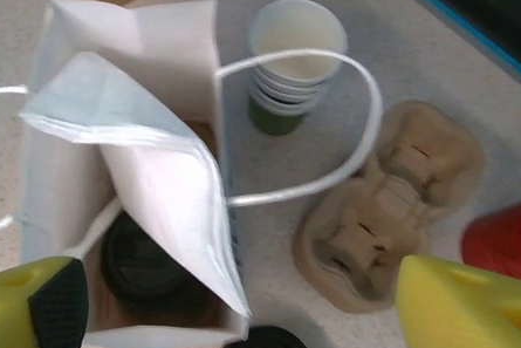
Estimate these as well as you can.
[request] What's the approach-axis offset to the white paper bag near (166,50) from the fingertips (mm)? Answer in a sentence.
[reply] The white paper bag near (166,50) lies ahead of the gripper tips, along the gripper axis, by 271 mm.
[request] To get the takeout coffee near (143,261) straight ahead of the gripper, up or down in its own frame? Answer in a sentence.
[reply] For pointing at the takeout coffee near (143,261), the required vertical shift in the end effector's frame is down.
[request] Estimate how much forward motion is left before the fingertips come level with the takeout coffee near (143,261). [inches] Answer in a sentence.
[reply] For the fingertips to be even with the takeout coffee near (143,261), the arm must advance 7.9 in.
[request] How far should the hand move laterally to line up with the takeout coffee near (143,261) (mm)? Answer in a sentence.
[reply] Relative to the jaws, the side-to-side position of the takeout coffee near (143,261) is 72 mm left.
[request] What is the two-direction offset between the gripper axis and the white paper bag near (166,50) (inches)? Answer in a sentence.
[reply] The sideways and vertical offset from the gripper's axis to the white paper bag near (166,50) is 2.1 in left and 1.8 in down.
